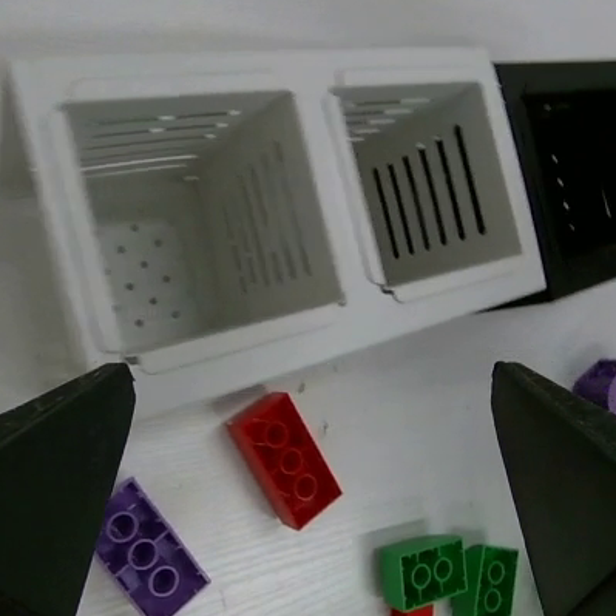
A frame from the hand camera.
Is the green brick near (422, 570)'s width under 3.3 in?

yep

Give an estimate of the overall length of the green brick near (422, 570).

~2.0 in

